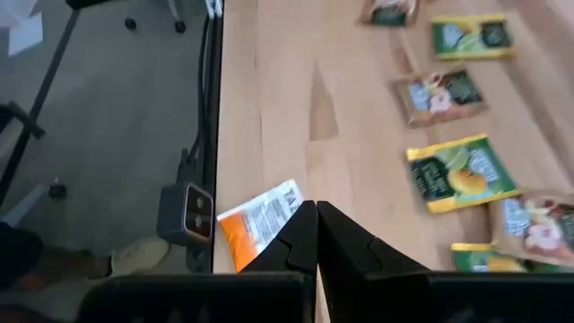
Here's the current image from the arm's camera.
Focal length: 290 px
Could you estimate how far pixel column 219, row 178 is from the camera, in inches? Answer in JSON. -> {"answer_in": 12.1}
Are the camera and pixel column 151, row 266 separated by more than 100 in? Answer in JSON. -> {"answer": false}
how far away is pixel column 131, row 186 from the camera in this shot
In inches, please. Answer in JSON. -> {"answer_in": 54.5}
Which would the camera see as farther away: pixel column 423, row 176 or pixel column 166, row 163? Answer in JSON. -> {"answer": "pixel column 166, row 163"}
Roughly how far is pixel column 151, row 266 from pixel column 423, row 176 in the actual scene, in inches? Answer in JSON. -> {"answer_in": 46.6}
Pixel column 246, row 196 — depth, in inches? Answer in JSON. -> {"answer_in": 11.5}
